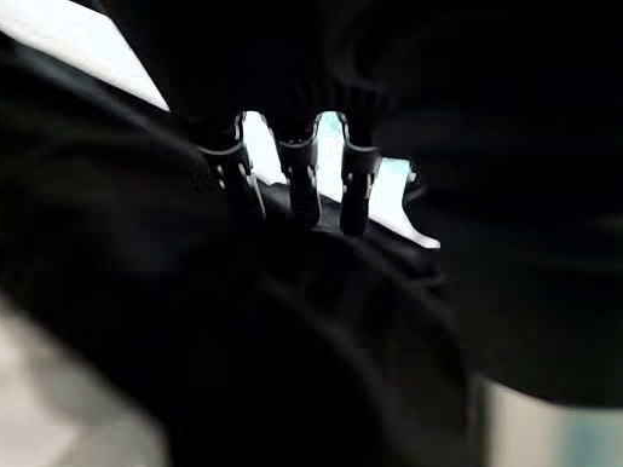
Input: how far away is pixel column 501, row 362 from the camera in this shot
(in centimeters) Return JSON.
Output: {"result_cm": 5.9}
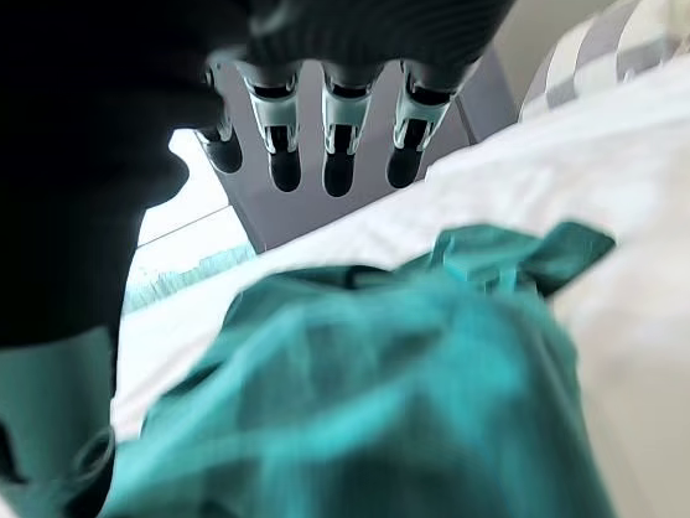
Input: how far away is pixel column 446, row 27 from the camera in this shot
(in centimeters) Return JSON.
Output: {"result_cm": 7.6}
